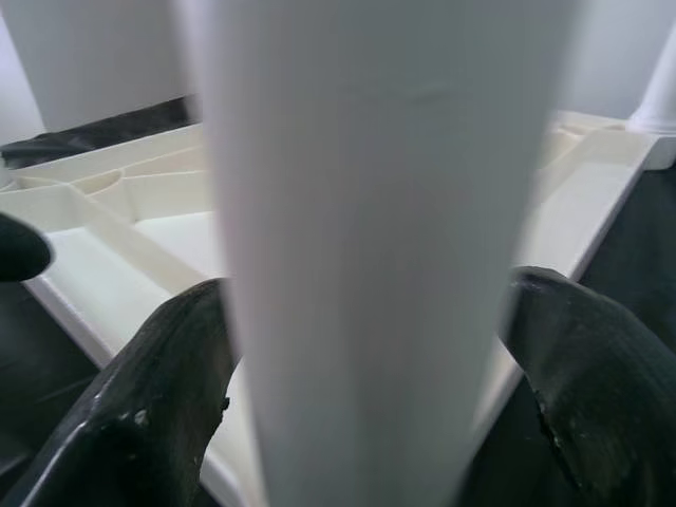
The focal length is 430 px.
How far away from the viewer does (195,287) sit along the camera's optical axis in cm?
7.6

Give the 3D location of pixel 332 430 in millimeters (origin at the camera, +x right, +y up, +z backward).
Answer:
(-1, -29, -69)

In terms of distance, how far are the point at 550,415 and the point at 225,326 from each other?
57 millimetres

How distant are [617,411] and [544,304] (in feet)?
0.069

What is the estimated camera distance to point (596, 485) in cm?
6.3

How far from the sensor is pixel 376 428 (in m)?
0.068

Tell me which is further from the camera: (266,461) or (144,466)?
(266,461)

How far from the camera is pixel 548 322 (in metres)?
0.077

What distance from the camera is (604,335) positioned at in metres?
0.066

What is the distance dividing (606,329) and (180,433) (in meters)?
0.068

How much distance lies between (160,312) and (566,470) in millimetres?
72

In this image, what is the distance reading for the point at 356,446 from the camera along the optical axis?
0.069m

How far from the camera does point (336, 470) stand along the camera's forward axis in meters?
0.071

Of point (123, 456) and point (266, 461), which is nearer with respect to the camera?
point (123, 456)

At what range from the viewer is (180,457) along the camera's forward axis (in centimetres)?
6.3

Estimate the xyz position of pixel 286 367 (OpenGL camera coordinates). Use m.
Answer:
(-0.008, -0.019, -0.070)

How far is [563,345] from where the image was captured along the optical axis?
0.073m

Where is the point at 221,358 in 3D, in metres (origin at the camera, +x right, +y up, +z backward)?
(-0.020, -0.019, -0.073)

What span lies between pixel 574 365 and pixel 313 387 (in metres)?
0.043
